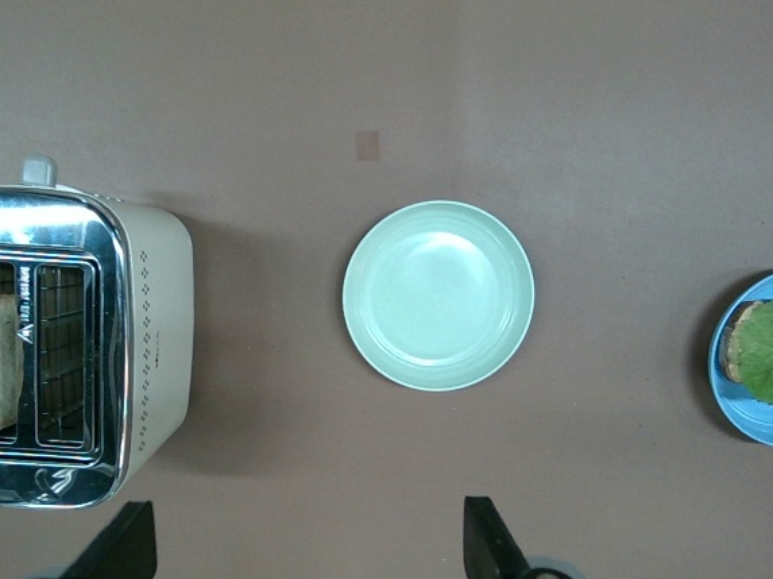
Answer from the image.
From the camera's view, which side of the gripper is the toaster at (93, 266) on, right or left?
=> left
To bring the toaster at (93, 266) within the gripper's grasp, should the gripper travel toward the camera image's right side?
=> no
